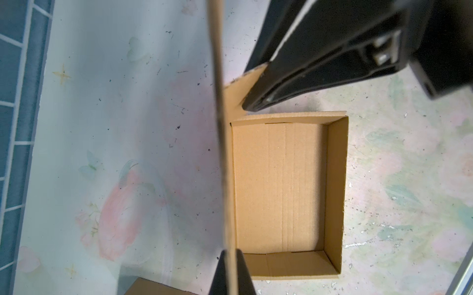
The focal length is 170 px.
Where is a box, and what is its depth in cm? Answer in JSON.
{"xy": [286, 151], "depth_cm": 24.4}
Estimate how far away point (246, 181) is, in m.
0.252
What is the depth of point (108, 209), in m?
0.295
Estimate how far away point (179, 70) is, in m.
0.258
